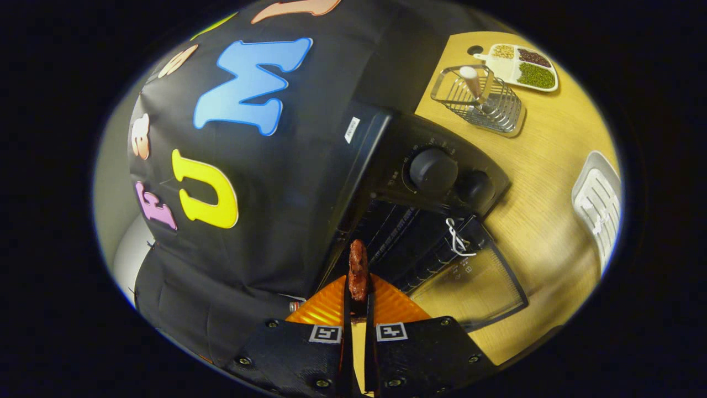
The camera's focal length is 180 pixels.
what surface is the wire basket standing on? A light wood tabletop
is the point at 253,256 more distant from the lens than the point at 450,176
Answer yes or no. yes
Would you say the food at 358,270 sits under 200 millimeters away from the camera? Answer yes or no. yes
How far apart are the food at 358,270 and the black electric oven at 409,182 in real space, point to point? approx. 82 millimeters
How far from the camera would you say the black electric oven at 409,182 is? approx. 132 millimeters
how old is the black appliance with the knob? Can't tell its age from the photo.
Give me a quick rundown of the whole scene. A gripper with orange fingers is holding a reddish-brown item near a black appliance with a round knob and its door open. A wire basket and a white divided dish of small foods sit on a light wood table. On the left, a black covering has large colorful letters on it.
